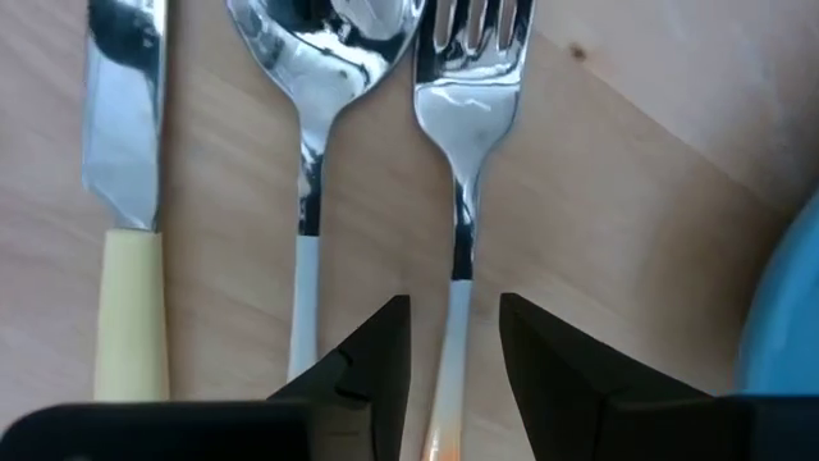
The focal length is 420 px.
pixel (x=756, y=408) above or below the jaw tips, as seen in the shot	below
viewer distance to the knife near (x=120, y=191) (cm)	9
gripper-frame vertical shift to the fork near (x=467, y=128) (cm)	up by 5
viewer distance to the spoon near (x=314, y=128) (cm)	10
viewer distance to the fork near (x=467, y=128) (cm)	10
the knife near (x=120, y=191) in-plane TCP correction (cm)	left by 8 and up by 3
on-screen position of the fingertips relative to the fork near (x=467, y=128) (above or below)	below
